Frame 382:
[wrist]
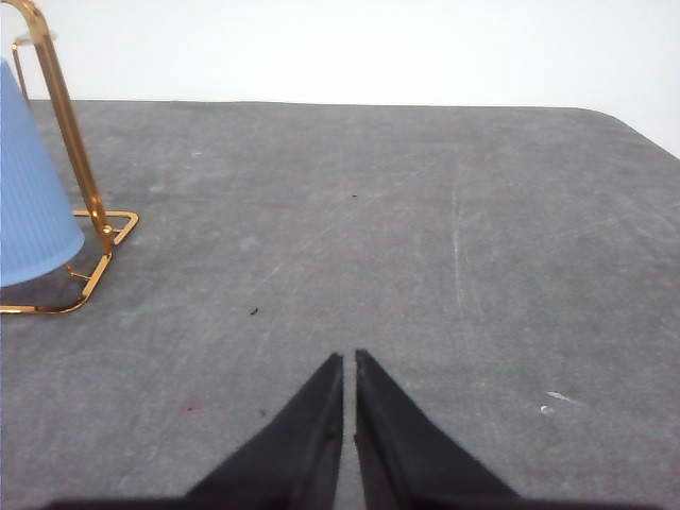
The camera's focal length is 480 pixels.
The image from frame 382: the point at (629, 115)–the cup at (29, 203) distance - 73.4 cm
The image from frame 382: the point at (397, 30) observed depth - 62.6 cm
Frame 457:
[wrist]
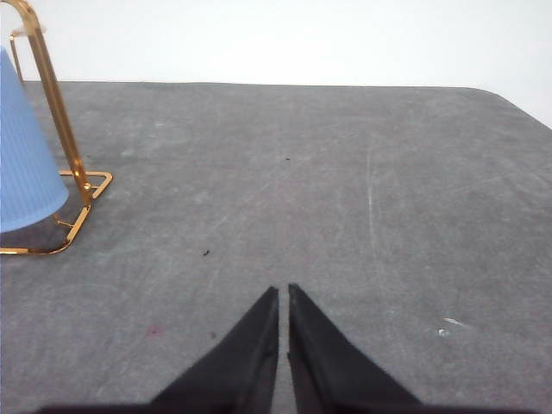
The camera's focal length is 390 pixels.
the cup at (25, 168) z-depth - 25.7 cm
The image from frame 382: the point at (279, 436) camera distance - 8.2 cm
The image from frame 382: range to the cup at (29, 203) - 25.6 cm
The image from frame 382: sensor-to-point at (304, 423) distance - 8.6 cm
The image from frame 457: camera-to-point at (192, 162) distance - 44.0 cm
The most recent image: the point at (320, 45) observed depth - 64.4 cm
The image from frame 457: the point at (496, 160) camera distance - 46.1 cm
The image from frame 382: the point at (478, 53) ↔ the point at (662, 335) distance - 46.6 cm
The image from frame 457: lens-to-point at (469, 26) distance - 62.7 cm
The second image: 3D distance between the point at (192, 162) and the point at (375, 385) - 39.6 cm
